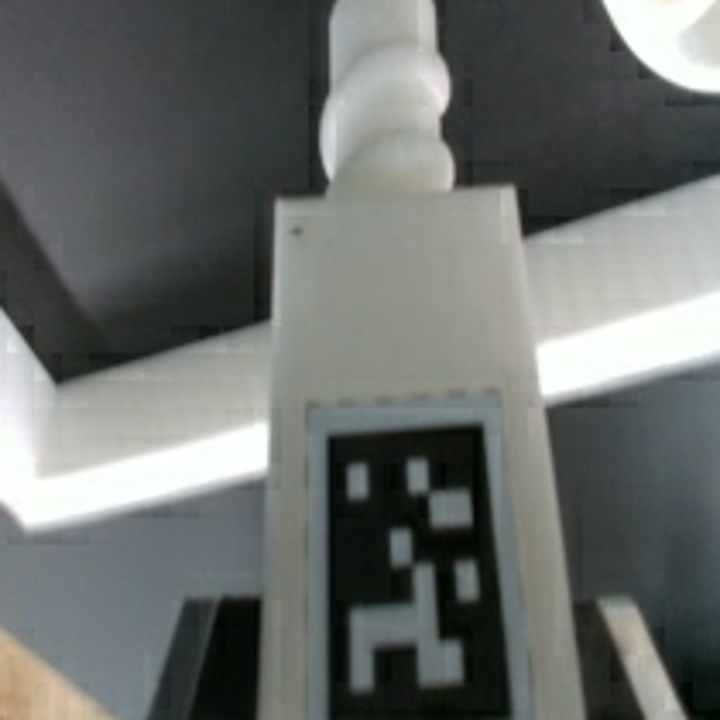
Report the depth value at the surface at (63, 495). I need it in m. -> 0.250 m.
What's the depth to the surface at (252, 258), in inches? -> 8.8 in.
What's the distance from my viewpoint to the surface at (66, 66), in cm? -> 18.2 cm.
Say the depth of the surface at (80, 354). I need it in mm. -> 251 mm.
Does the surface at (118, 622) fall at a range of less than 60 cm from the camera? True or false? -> True.
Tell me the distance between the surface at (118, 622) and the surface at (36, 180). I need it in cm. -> 25.0 cm.
